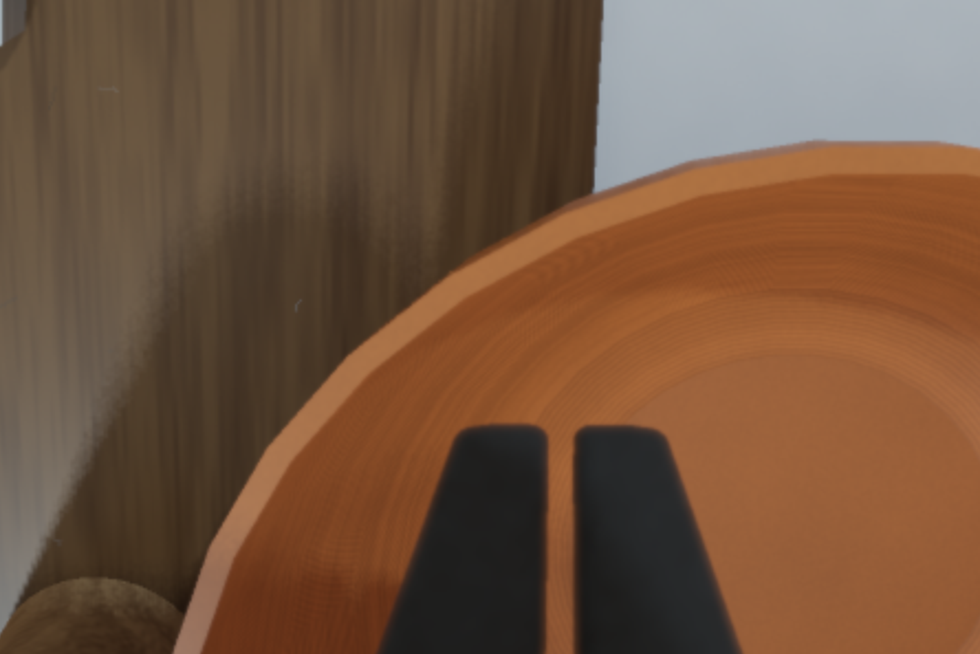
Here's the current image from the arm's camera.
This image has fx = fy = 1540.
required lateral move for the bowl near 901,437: right
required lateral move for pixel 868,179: right
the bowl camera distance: 233 mm
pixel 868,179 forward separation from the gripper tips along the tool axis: 85 mm
